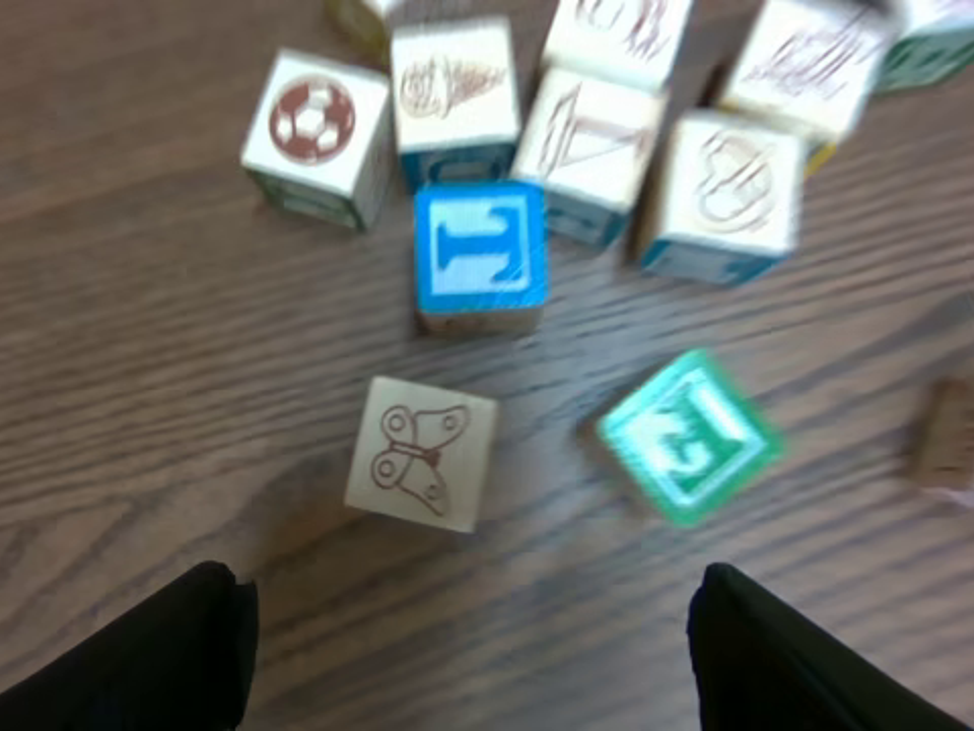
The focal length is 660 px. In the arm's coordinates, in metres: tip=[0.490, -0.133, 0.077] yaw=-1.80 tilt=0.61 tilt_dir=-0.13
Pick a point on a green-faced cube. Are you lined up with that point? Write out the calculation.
Green-faced cube: at (686, 435)
Where the gripper would land if it went straight down: (464, 538)
Offset right in the image ≈ 0.050 m
Offset up in the image ≈ 0.026 m
Image right, in the arm's axes = (cos(yaw), sin(yaw)) = (cos(-1.80), sin(-1.80)) = (-0.227, -0.974)
Image up, in the arm's axes = (-sin(yaw), cos(yaw)) = (0.974, -0.227)
Move = offset right * image right + offset up * image up = 0.050 * (-0.227, -0.974) + 0.026 * (0.974, -0.227) = (0.014, -0.055) m
New position = tip + move = (0.490, -0.133) + (0.014, -0.055) = (0.504, -0.188) m
Length of the move = sqrt(0.014^2 + (-0.055)^2) = 0.057 m
Lined up (within 0.02 m)? 0.057 >= 0.02, so no
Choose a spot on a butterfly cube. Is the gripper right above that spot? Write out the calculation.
Butterfly cube: at (421, 451)
Where the gripper would land if it went straight down: (464, 538)
Offset right in the image ≈ -0.009 m
Offset up in the image ≈ 0.021 m
Image right, in the arm's axes = (cos(yaw), sin(yaw)) = (cos(-1.80), sin(-1.80)) = (-0.227, -0.974)
Image up, in the arm's axes = (-sin(yaw), cos(yaw)) = (0.974, -0.227)
Move = offset right * image right + offset up * image up = -0.009 * (-0.227, -0.974) + 0.021 * (0.974, -0.227) = (0.022, 0.004) m
New position = tip + move = (0.490, -0.133) + (0.022, 0.004) = (0.512, -0.129) m
Length of the move = sqrt(0.022^2 + 0.004^2) = 0.022 m
Lined up (within 0.02 m)? 0.022 >= 0.02, so no
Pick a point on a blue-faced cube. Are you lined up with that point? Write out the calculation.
Blue-faced cube: at (479, 256)
Where the gripper would land if it went straight down: (464, 538)
Offset right in the image ≈ 0.004 m
Offset up in the image ≈ 0.067 m
Image right, in the arm's axes = (cos(yaw), sin(yaw)) = (cos(-1.80), sin(-1.80)) = (-0.227, -0.974)
Image up, in the arm's axes = (-sin(yaw), cos(yaw)) = (0.974, -0.227)
Move = offset right * image right + offset up * image up = 0.004 * (-0.227, -0.974) + 0.067 * (0.974, -0.227) = (0.064, -0.019) m
New position = tip + move = (0.490, -0.133) + (0.064, -0.019) = (0.554, -0.152) m
Length of the move = sqrt(0.064^2 + (-0.019)^2) = 0.067 m
Lined up (within 0.02 m)? 0.067 >= 0.02, so no
